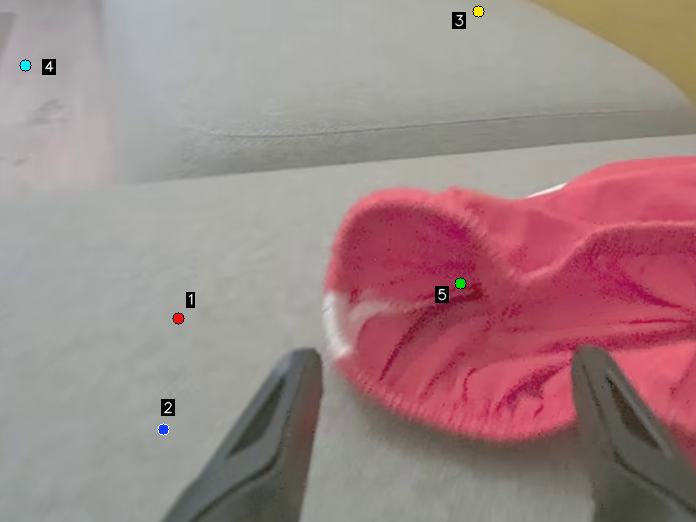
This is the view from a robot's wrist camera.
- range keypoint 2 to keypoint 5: 9.8 centimetres
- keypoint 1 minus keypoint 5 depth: 3.4 centimetres
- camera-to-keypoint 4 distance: 168.1 centimetres
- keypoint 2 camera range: 18.6 centimetres
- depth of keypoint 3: 75.8 centimetres
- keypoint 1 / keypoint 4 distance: 168.8 centimetres
